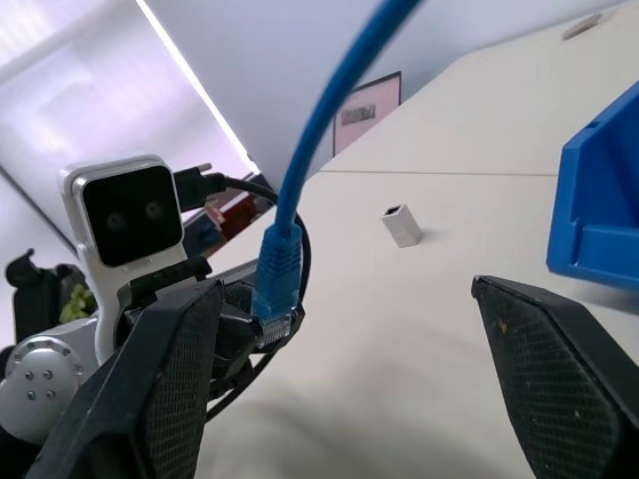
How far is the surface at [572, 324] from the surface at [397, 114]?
around 76 cm
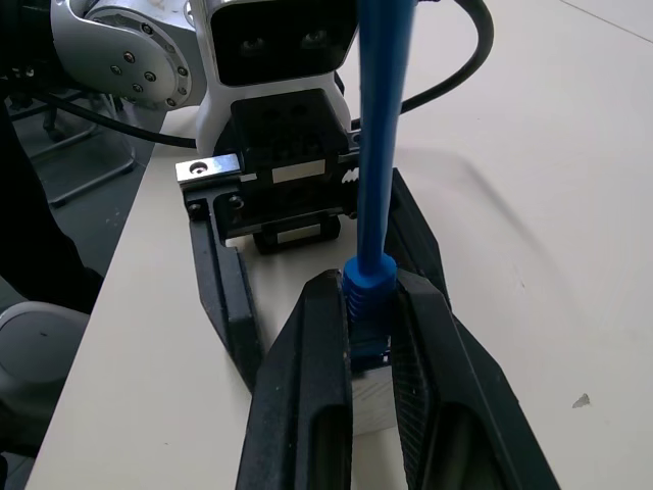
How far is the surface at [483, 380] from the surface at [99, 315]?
around 16 cm
